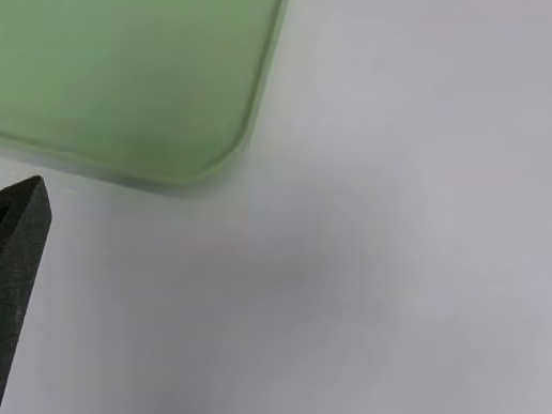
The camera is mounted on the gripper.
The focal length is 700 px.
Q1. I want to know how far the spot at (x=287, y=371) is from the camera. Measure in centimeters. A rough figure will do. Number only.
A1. 29

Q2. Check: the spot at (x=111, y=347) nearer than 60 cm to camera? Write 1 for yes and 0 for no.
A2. 1

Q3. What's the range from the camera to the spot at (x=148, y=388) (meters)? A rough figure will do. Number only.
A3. 0.29

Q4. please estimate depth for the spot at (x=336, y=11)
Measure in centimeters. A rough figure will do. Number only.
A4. 33

